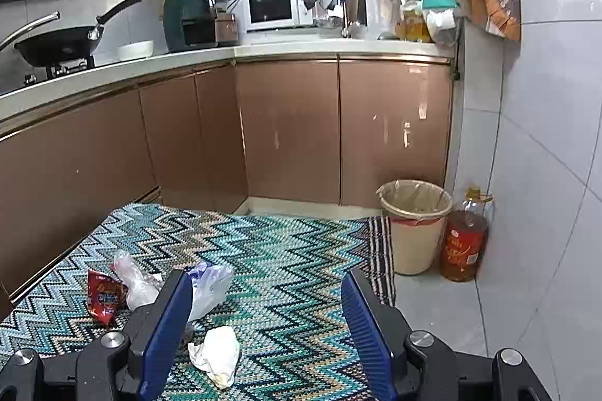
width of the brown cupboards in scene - 43.8 cm
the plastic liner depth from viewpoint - 113.9 cm
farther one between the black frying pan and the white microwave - The white microwave
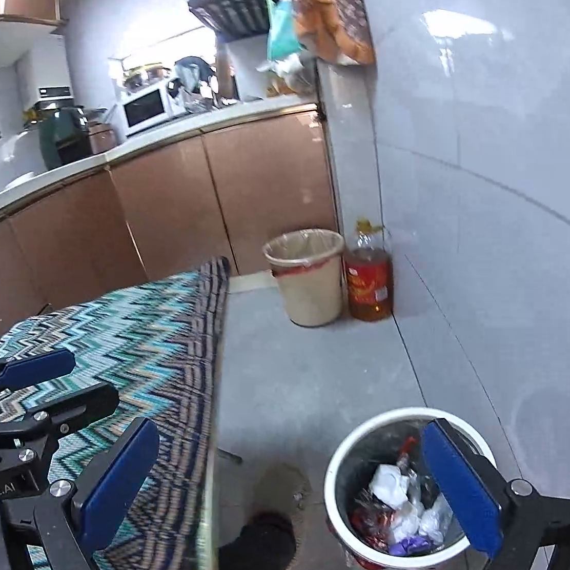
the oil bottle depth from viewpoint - 99.7 cm
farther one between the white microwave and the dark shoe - The white microwave
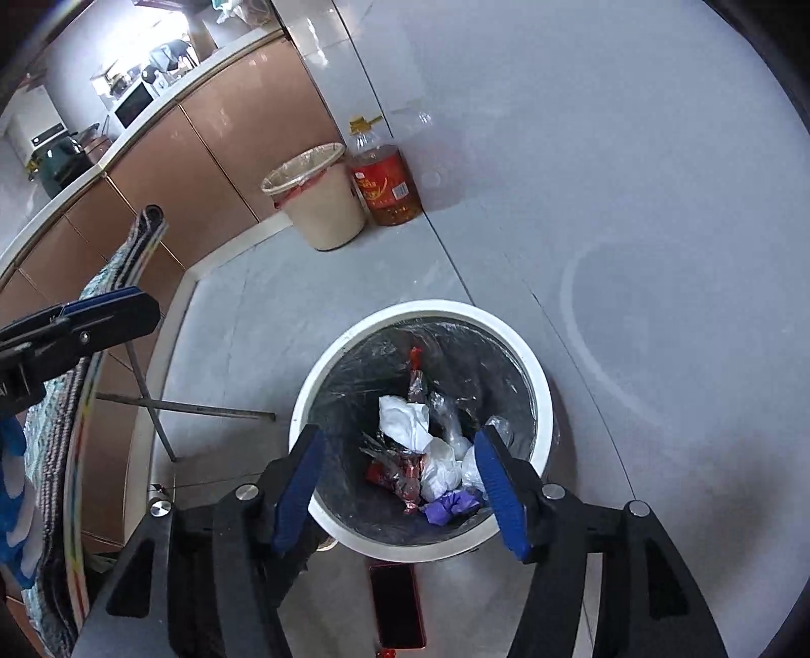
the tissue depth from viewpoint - 36.6 cm
